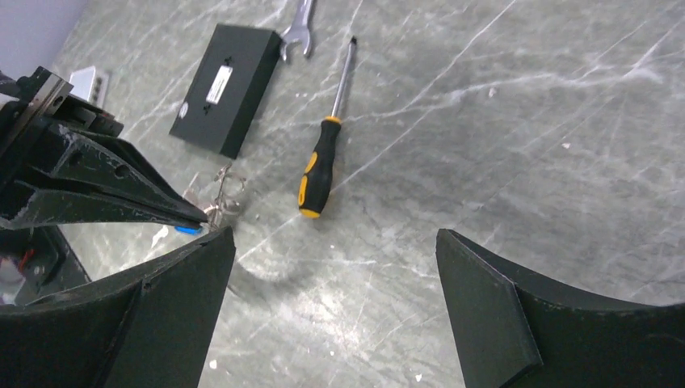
To set a sponge in the same half of the image as the black box at [238, 62], should the robot put it in the left or right half?
left
To push the black box at [238, 62] off the farther of the photo's left and right edges, which side of it do I poke, left or right?
left
